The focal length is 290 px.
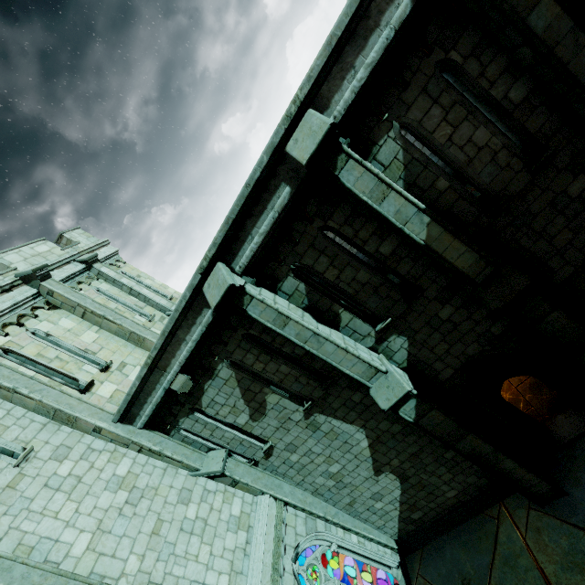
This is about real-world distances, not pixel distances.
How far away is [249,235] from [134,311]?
30.1 ft

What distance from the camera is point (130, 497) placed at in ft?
23.7

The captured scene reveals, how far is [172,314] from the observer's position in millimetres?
6461

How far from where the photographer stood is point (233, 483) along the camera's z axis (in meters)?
8.58

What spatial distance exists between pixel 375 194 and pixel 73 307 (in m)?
10.9

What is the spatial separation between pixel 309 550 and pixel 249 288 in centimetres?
846

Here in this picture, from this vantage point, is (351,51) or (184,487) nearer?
(351,51)

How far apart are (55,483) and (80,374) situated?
3177mm

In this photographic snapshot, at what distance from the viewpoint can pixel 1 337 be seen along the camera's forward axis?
8.55 m

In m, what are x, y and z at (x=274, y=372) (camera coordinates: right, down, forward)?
(-0.46, 2.06, 7.54)

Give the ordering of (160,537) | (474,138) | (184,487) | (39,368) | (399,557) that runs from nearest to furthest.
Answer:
(474,138) < (160,537) < (184,487) < (39,368) < (399,557)

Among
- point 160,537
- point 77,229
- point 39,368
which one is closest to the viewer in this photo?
point 160,537

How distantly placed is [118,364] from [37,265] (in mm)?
4447

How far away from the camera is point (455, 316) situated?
662cm

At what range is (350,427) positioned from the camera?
8.18 m

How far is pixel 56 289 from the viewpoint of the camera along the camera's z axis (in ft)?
33.5

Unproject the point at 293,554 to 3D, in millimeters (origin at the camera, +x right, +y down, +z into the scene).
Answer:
(38, 7211, 8055)

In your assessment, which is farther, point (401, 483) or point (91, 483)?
point (401, 483)

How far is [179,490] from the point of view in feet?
26.0

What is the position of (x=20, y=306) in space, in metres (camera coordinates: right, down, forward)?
(-8.83, 0.46, 9.50)

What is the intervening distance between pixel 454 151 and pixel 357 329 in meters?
4.03

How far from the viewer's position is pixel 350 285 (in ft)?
21.1

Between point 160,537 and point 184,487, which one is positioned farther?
point 184,487
